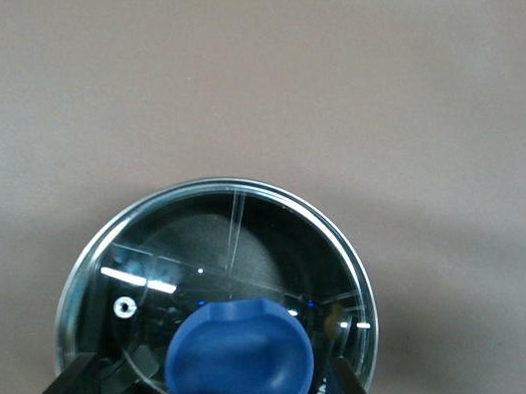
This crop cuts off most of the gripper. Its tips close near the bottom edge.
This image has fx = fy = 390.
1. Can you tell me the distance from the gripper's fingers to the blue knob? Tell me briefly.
Estimated at 0.6 inches.
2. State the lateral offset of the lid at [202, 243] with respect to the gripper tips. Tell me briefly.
Just about 0.6 inches left.
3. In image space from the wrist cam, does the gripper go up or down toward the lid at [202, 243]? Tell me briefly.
Up, as the camera sees it.
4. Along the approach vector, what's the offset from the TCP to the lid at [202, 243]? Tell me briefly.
Around 4.8 inches to go.
